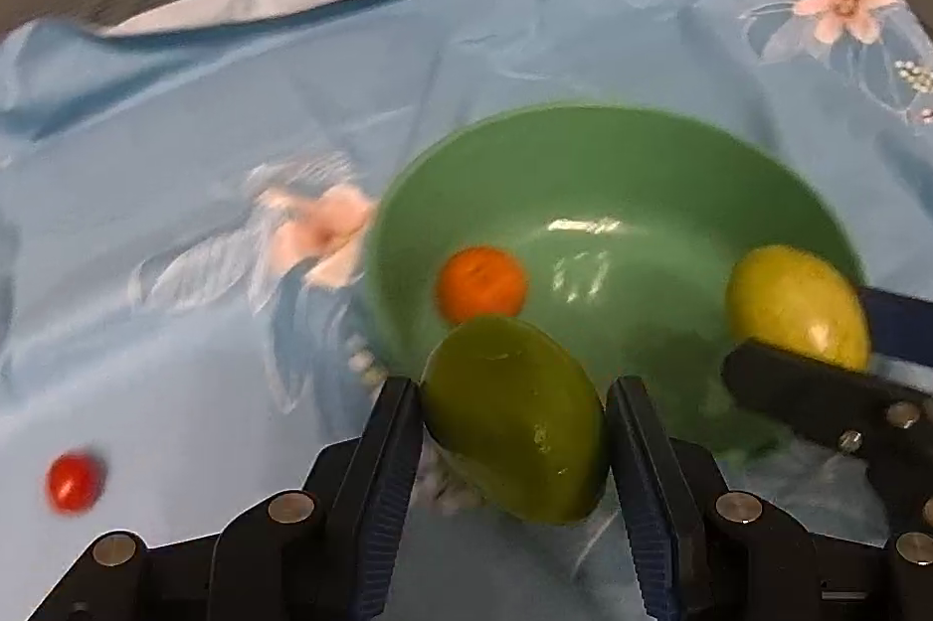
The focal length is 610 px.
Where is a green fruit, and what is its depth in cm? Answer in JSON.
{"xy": [513, 412], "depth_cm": 10.2}
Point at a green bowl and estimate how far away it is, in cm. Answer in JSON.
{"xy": [630, 215], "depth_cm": 33.5}
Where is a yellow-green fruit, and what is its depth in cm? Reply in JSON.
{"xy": [790, 300], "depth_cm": 13.5}
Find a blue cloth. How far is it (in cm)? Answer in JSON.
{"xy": [66, 237], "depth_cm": 31.6}
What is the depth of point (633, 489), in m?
0.09
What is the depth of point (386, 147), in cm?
39.3
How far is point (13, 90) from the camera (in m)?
0.36
